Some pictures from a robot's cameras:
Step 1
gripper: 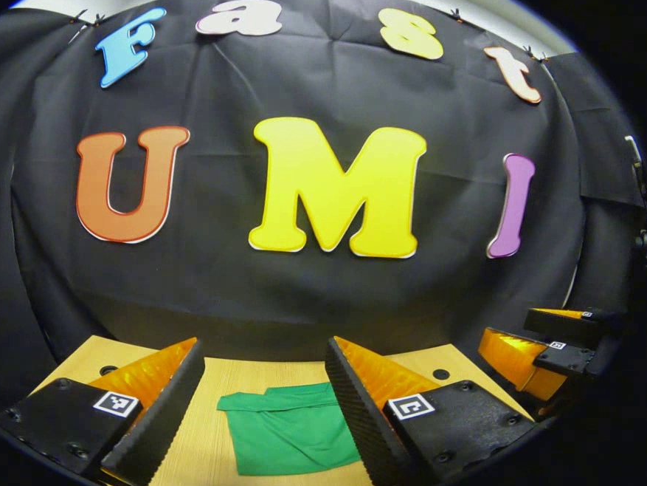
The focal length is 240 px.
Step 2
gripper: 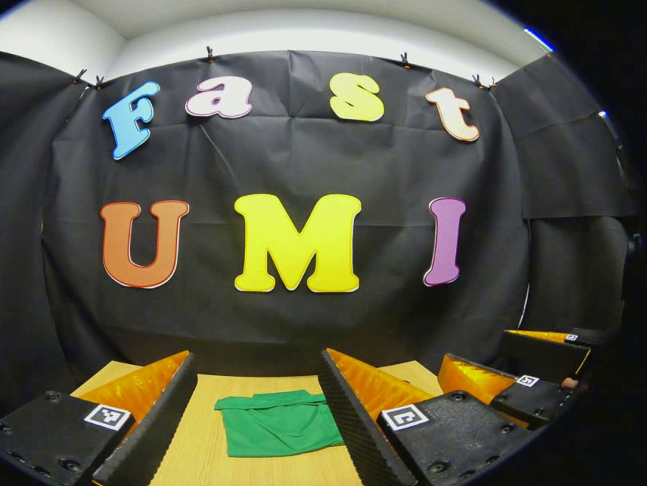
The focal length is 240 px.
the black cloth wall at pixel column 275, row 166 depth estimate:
581mm
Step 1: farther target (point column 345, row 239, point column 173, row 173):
point column 345, row 239
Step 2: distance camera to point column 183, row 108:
511mm
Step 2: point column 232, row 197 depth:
557mm
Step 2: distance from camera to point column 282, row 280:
591mm
